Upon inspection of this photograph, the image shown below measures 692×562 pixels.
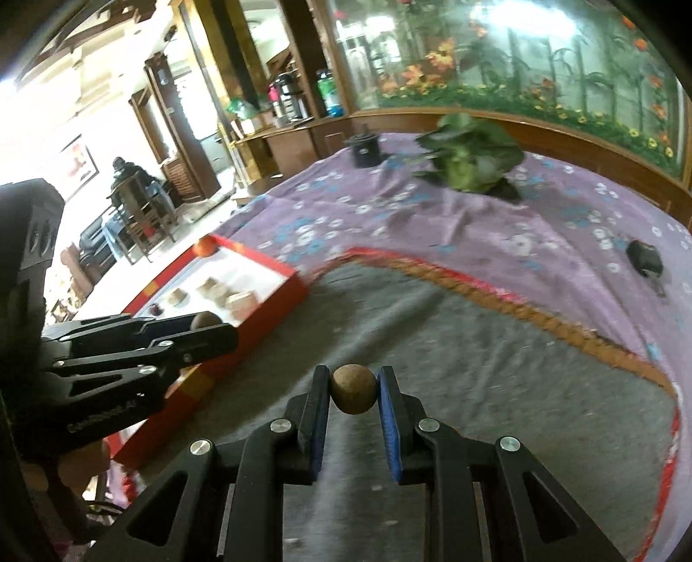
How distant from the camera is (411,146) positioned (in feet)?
1.671

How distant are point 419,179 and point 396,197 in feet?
0.234

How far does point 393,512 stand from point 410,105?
146.2cm

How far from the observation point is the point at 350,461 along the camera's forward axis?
0.150 m

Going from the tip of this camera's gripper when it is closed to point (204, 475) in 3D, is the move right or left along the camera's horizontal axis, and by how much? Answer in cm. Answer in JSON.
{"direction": "left", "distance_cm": 3.7}

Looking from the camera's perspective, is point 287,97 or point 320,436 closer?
point 320,436

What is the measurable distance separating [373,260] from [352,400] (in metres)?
0.182

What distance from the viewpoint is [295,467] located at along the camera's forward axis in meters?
0.061

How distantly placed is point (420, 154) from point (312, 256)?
35.1 centimetres

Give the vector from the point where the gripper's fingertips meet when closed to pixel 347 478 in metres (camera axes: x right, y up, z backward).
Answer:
(-0.002, -0.070, -0.013)

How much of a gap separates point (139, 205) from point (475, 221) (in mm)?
3242

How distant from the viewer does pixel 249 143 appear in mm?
1746

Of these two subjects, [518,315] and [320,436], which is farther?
[518,315]

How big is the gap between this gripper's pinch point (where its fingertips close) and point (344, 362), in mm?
71

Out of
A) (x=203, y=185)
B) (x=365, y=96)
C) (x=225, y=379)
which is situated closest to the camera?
(x=225, y=379)

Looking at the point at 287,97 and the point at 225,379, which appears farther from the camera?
the point at 287,97

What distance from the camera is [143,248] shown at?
94.08 inches

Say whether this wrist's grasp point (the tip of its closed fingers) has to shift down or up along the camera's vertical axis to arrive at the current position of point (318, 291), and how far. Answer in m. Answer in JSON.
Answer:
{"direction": "up", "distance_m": 0.052}

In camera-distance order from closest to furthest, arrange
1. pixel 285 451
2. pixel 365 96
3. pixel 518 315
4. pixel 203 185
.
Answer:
pixel 285 451 < pixel 518 315 < pixel 365 96 < pixel 203 185

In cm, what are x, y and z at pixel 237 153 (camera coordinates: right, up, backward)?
(-90.1, 125.2, -176.4)

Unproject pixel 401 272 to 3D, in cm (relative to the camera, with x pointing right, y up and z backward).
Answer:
(4.9, 3.3, -24.2)

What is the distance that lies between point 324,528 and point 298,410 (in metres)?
0.108

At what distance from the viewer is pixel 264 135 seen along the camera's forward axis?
1434mm

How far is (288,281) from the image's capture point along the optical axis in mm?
233

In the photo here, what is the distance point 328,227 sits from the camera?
341 millimetres

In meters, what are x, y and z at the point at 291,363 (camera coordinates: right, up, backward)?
(-0.046, -0.045, -0.210)

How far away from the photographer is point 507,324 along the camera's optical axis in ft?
0.600
